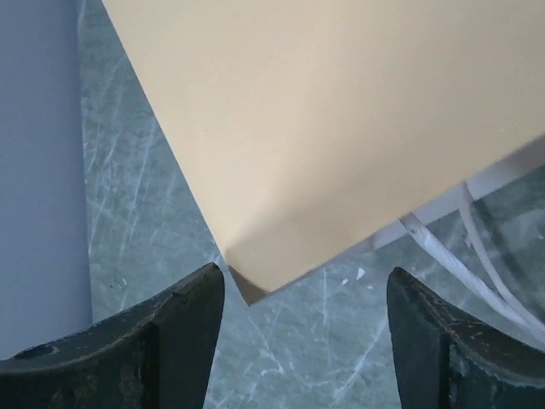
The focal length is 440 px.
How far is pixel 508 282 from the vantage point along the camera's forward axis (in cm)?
19.4

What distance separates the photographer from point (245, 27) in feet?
0.42

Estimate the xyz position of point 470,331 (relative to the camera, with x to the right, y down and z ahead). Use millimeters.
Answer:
(39, 25, 82)

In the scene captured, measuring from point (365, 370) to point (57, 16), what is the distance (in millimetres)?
393

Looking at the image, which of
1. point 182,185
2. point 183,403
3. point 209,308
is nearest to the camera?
point 183,403

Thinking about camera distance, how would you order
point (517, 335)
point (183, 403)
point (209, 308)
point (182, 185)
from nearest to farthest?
point (183, 403), point (209, 308), point (517, 335), point (182, 185)

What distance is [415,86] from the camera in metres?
0.10

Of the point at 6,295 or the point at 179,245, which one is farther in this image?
the point at 6,295

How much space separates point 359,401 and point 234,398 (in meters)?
0.12

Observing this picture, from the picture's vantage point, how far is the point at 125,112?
38.2cm

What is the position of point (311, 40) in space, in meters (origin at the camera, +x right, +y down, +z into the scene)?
(0.010, -0.042, 0.113)

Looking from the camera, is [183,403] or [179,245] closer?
[183,403]

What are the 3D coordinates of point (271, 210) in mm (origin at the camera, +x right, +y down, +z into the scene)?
(0, 2, 131)

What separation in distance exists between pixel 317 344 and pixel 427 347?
0.679ft

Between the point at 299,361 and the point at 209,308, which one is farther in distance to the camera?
the point at 299,361

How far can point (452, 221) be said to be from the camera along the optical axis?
0.21 metres

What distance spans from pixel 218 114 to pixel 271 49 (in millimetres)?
29

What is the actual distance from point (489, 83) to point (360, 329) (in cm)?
19.7

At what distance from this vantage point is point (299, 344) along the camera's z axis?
290 mm

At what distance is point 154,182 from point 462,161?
311mm

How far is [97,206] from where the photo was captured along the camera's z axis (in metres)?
0.44

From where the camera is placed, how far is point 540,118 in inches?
3.13

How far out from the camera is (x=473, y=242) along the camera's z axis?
20.1 centimetres
